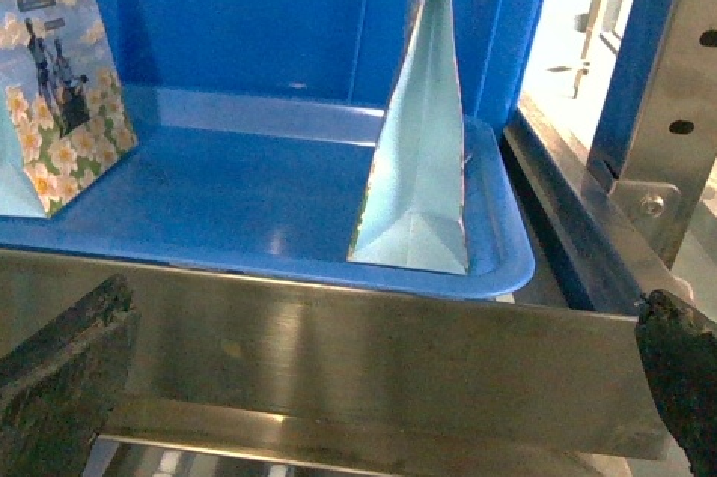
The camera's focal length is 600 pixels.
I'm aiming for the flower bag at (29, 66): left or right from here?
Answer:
Left
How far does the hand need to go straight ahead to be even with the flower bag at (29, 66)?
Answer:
22.5 cm
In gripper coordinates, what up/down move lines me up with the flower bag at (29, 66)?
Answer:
4.8 cm down
